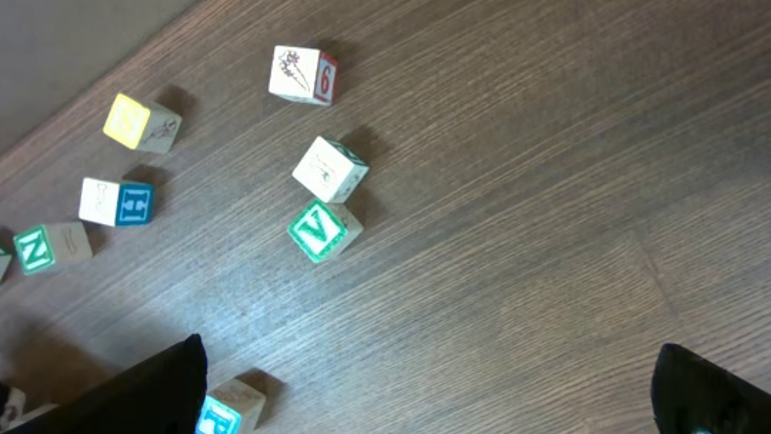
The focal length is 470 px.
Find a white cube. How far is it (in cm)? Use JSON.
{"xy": [301, 76], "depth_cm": 28.1}
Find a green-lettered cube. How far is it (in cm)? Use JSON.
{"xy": [324, 227], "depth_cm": 27.9}
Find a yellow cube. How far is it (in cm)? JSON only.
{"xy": [143, 124], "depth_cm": 30.5}
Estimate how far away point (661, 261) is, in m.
0.270
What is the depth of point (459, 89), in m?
0.294
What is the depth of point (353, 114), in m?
0.308
